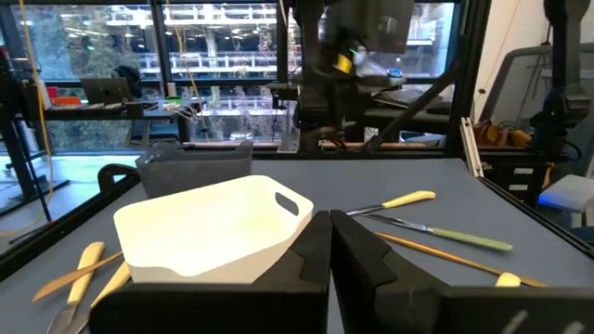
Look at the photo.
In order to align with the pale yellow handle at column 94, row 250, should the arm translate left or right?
left
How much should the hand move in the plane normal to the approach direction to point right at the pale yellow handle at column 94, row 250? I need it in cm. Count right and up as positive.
-27.4, -17.1
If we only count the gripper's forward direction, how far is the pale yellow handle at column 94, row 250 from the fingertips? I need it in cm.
22.5
